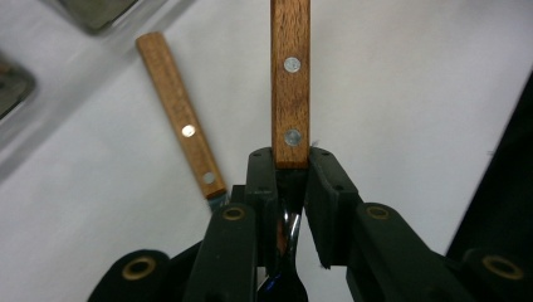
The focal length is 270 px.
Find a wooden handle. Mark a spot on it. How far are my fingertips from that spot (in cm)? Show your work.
Where the fingertips would meet: pixel (289, 169), depth ≈ 11.4 cm
Wooden handle: pixel (152, 47), depth ≈ 15.2 cm
Ahead = object depth - fingertip depth = 15.2 - 11.4 = 3.8 cm
Right of the fingertips ≈ -7.3 cm
Down from the fingertips ≈ -6.6 cm
Distance = √(ahead² + right² + down²) = √(3.8² + (-7.3)² + (-6.6)²) = 10.5 cm
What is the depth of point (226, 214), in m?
0.069
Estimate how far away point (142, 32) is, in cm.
16.7
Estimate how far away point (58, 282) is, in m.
0.131
